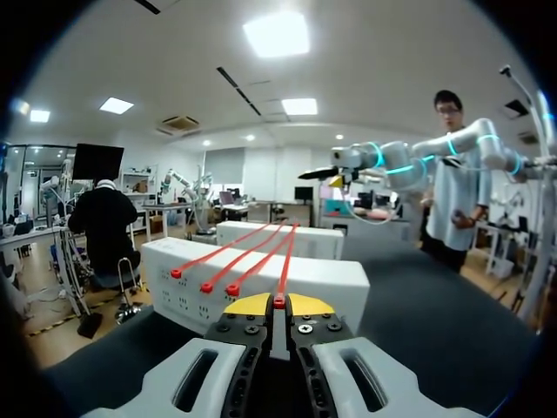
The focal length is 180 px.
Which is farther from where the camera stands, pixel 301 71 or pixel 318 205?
pixel 318 205

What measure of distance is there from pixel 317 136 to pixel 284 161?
1.313 metres

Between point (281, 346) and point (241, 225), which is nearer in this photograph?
point (281, 346)

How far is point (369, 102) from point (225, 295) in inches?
135.79

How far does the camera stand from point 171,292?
0.187m

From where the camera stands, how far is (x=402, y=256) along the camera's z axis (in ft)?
1.767

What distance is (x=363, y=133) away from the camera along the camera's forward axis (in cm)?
382.2

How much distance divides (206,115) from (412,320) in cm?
416.1

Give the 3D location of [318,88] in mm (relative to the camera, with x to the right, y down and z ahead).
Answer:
(560, -1961, 2320)

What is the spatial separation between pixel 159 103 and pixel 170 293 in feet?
11.902

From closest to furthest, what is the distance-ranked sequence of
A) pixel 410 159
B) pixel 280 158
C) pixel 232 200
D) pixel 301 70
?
pixel 410 159, pixel 301 70, pixel 232 200, pixel 280 158

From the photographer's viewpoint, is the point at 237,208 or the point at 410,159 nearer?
the point at 410,159

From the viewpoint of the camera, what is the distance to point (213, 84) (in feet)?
7.004

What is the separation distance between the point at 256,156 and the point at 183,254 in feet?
18.789

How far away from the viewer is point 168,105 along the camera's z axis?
2468mm

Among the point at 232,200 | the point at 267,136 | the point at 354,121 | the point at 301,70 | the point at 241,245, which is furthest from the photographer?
the point at 267,136

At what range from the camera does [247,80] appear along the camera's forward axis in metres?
2.131

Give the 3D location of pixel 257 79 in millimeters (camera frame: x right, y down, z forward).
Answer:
(-367, -1956, 2117)

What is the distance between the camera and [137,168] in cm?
351.3

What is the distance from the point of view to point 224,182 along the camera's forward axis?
5.887 meters

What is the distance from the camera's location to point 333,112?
10.259 feet

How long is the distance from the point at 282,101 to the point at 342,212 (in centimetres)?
221.0

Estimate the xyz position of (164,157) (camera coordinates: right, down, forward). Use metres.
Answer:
(-3.424, -1.694, 4.387)
